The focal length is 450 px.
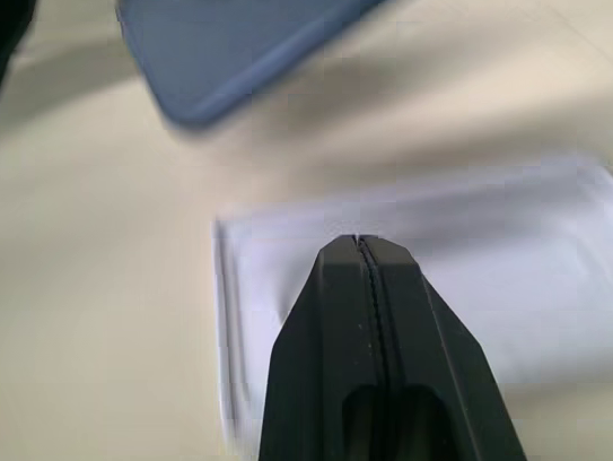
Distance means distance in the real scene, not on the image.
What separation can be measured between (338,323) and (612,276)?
0.17 meters

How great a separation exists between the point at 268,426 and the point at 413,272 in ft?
0.11

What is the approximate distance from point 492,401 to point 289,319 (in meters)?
0.03

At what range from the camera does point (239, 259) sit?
0.673 ft

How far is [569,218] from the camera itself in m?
0.20

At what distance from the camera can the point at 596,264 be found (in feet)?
0.59

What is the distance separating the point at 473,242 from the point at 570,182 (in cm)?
6.2

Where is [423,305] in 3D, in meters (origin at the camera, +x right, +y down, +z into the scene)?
(0.018, 0.011, 0.068)

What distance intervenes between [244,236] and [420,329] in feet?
0.51

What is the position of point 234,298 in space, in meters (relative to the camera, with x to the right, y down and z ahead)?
(-0.031, 0.029, 0.192)

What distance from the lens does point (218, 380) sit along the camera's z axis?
0.17 meters

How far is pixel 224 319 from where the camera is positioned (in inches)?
7.36

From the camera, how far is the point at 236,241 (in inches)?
8.35

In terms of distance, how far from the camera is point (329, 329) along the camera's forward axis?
64mm

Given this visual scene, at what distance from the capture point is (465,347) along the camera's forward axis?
65 millimetres

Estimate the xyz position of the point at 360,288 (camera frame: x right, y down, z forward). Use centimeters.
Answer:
(0.9, 0.9, 7.1)

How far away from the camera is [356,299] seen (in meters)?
0.07

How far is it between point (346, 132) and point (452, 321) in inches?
7.72
